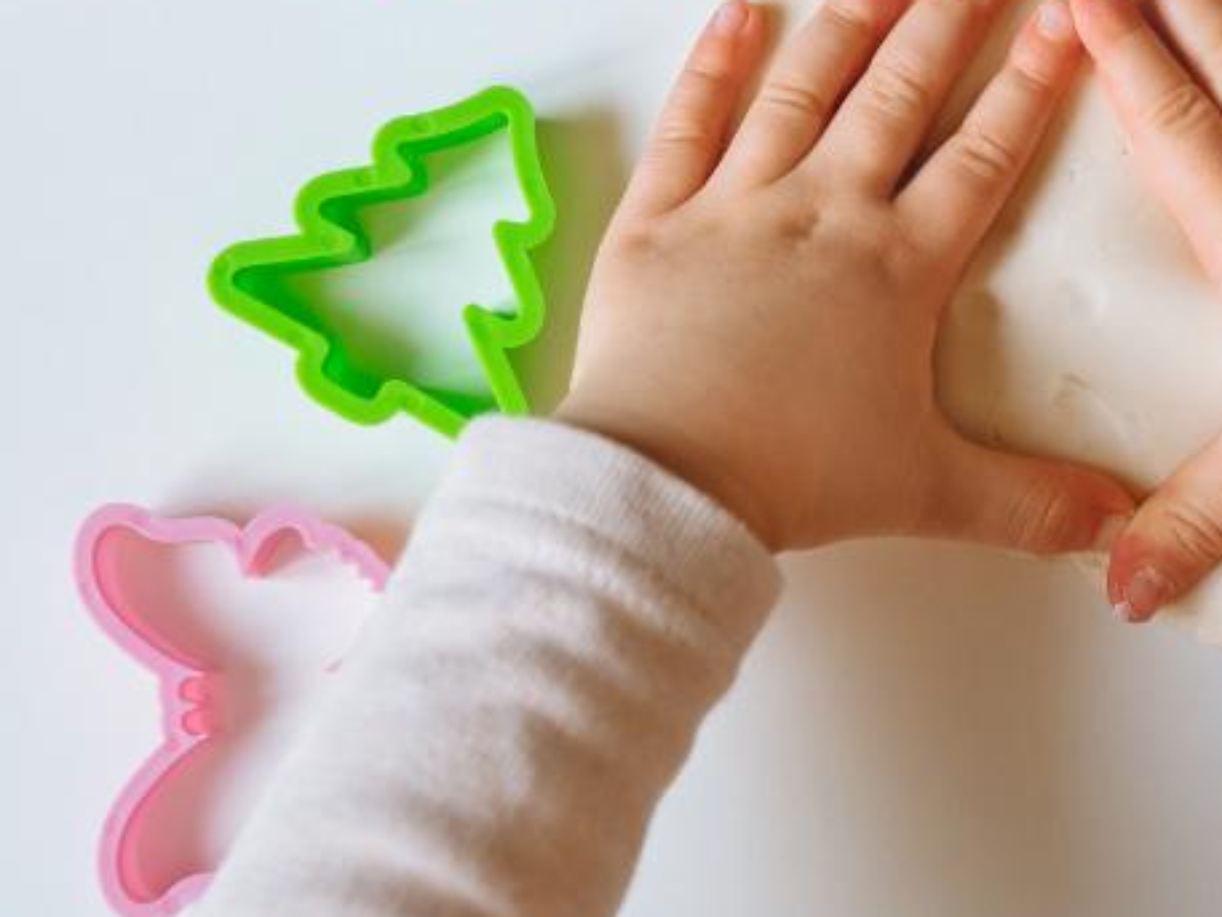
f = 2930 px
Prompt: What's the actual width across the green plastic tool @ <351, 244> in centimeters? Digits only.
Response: 5.8

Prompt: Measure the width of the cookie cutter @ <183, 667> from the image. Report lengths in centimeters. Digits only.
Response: 7.5

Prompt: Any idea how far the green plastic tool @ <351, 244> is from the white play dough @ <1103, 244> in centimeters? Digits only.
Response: 14.1

